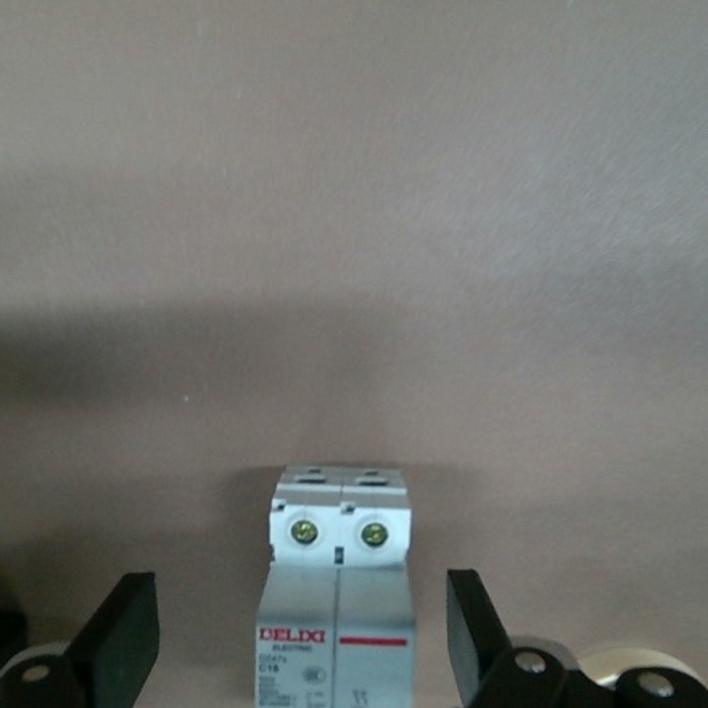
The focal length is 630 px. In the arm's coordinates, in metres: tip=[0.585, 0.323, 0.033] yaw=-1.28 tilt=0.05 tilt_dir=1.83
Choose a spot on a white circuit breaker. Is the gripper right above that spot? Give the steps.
White circuit breaker: at (335, 621)
Where the gripper would land: (300, 592)
Error right in the picture ≈ 0.011 m
Error up in the picture ≈ 0.005 m (measured parallel to the ground, though from here the point appears below the landing spot)
Picture right, in the arm's axes = (cos(yaw), sin(yaw)) = (cos(-1.28), sin(-1.28)) = (0.287, -0.958)
Picture up, in the arm's axes = (-sin(yaw), cos(yaw)) = (0.958, 0.287)
Move = error right × picture right + error up × picture up = 0.011 × (0.287, -0.958) + 0.005 × (0.958, 0.287) = (0.008, -0.009) m
Goal = tip + move = (0.585, 0.323) + (0.008, -0.009) = (0.593, 0.314) m
Distance to move = √(0.008² + (-0.009)²) = 0.012 m
Lined up (within 0.02 m)? 0.012 < 0.02, so yes
